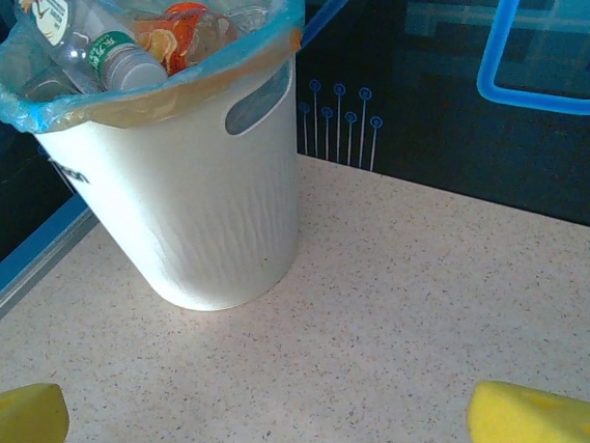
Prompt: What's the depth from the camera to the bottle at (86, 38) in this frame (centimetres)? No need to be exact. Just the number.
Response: 30

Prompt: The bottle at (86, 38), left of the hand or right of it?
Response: left

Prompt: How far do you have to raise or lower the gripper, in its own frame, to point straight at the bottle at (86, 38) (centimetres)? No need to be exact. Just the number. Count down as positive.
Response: -8

